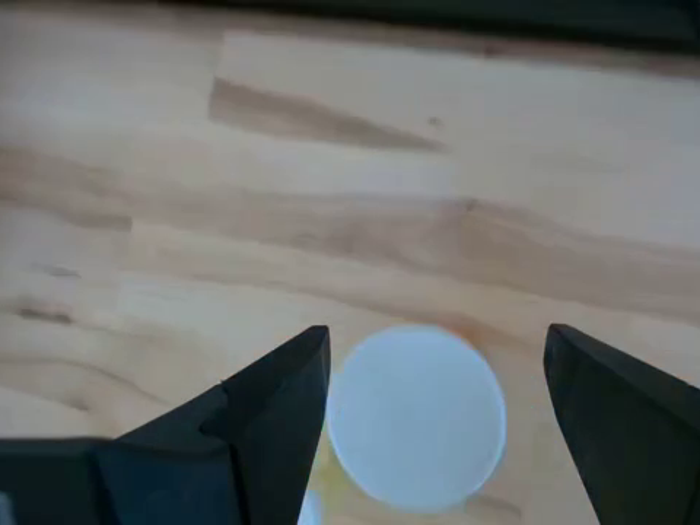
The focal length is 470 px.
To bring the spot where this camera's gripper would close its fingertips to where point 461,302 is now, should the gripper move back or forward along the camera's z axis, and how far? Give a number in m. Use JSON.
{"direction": "forward", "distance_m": 0.069}

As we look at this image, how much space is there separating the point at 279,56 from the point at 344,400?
0.151 metres

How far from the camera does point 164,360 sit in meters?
0.210

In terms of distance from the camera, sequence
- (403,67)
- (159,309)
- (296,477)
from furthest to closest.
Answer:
(159,309), (403,67), (296,477)

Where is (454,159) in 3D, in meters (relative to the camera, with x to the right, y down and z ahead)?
(0.040, -0.040, 0.180)

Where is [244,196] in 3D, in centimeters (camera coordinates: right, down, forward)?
(-4.4, -2.8, 20.4)

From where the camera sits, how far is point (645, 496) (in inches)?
2.62

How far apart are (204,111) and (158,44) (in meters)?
0.040

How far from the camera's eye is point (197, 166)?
8.32 inches

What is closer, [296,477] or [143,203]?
[296,477]

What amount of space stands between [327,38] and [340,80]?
1.9cm

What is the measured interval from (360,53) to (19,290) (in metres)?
0.189

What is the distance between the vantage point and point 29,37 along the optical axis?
9.46 inches

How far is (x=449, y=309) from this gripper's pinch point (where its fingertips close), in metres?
0.072

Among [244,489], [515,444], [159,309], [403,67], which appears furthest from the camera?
[159,309]

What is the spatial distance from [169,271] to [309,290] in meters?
0.064

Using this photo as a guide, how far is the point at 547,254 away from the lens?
0.553ft

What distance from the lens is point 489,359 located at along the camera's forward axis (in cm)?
17.2

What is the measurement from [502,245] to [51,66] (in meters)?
0.223

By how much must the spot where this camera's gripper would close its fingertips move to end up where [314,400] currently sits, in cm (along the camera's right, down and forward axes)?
(-2.8, 0.7, -1.5)

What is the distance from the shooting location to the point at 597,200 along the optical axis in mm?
165

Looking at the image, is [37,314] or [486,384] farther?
[37,314]

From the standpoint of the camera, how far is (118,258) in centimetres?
21.9

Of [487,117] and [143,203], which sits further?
[143,203]

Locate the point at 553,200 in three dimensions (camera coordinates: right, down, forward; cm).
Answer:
(7.5, -2.3, 16.9)

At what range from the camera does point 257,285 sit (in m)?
0.200

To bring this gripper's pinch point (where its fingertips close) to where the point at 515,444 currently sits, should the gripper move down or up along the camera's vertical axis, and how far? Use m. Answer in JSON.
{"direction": "down", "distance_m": 0.047}
